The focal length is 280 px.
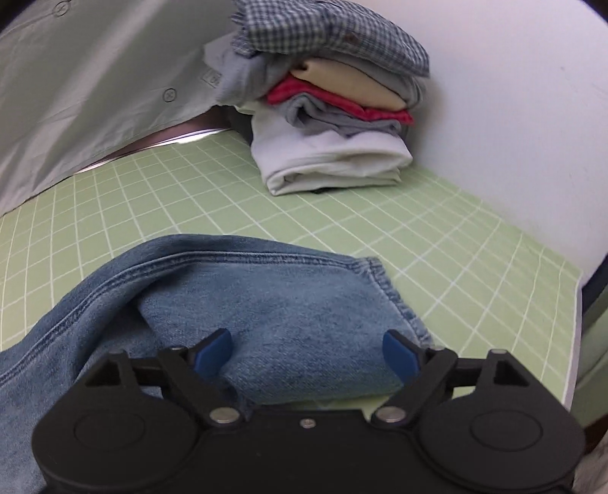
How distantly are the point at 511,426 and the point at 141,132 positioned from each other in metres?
0.561

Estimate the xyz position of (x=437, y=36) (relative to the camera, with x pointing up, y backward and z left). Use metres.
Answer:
(0.372, -0.315, -0.205)

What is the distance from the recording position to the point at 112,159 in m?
0.381

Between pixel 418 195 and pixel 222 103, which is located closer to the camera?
pixel 222 103

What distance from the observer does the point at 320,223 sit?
308 mm

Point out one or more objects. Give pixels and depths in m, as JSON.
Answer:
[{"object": "grey sheet", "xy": [95, 95], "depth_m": 0.293}, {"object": "mat", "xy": [456, 247], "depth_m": 0.318}]

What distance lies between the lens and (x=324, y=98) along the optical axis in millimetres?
311

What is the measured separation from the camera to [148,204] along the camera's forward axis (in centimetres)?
29.6

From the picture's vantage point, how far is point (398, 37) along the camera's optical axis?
29.0cm

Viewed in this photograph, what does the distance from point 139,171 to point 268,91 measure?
0.740 feet

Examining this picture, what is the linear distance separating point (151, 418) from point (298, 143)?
343 millimetres

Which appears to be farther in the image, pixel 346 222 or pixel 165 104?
pixel 165 104

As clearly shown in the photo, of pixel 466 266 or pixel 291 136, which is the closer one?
pixel 466 266

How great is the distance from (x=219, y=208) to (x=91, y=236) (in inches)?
6.16

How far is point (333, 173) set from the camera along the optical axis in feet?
1.117

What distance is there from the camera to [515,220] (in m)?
0.389

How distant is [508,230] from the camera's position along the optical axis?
38.0 cm

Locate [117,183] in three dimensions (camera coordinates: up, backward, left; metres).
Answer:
(0.118, -0.327, 0.279)
